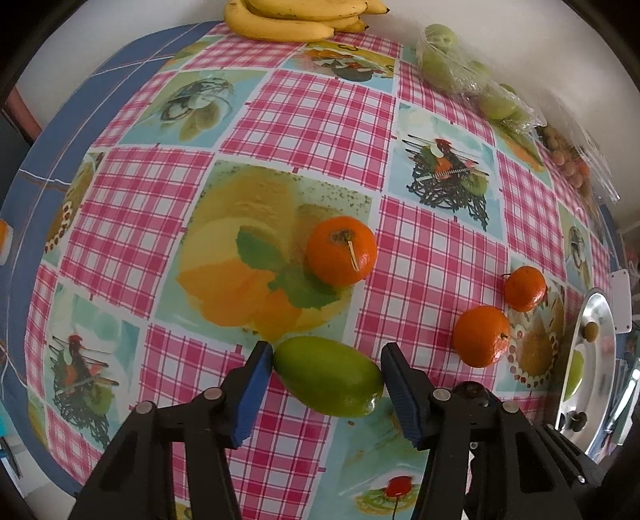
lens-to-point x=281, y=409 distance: 12 centimetres.
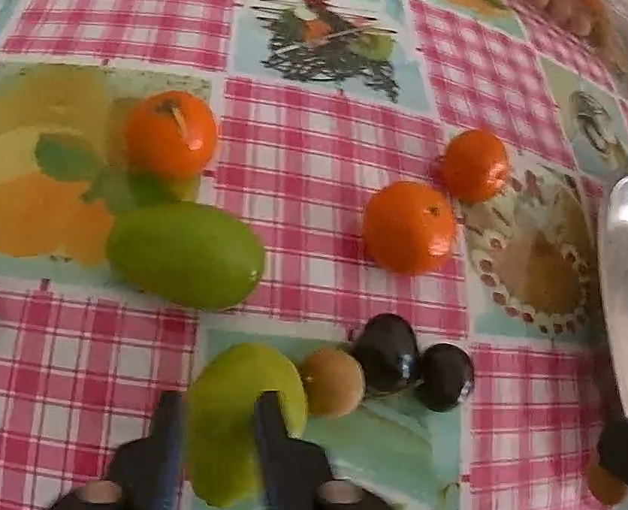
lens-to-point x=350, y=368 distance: 15 centimetres.
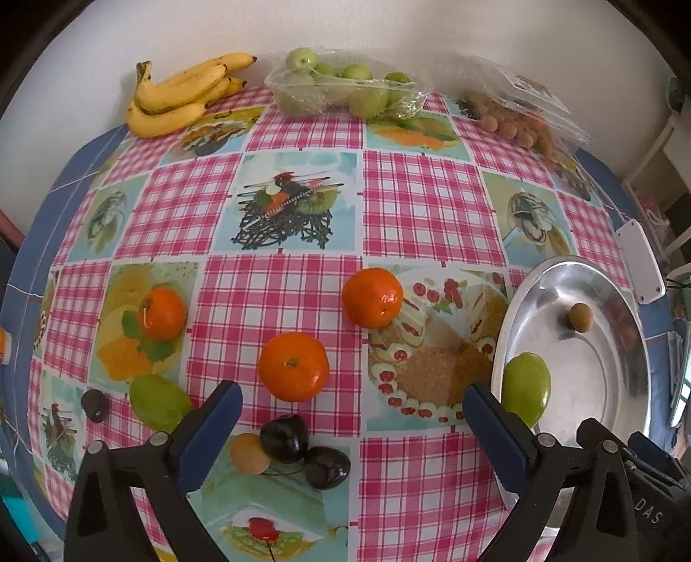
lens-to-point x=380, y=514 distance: 13 centimetres.
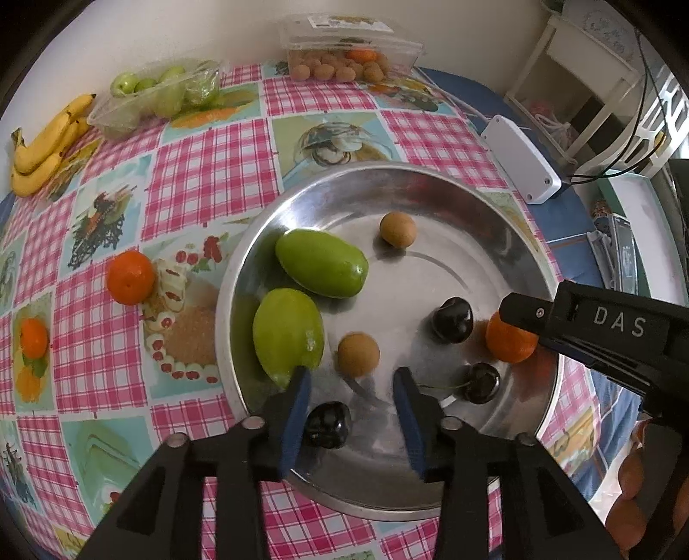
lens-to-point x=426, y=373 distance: 16 centimetres.
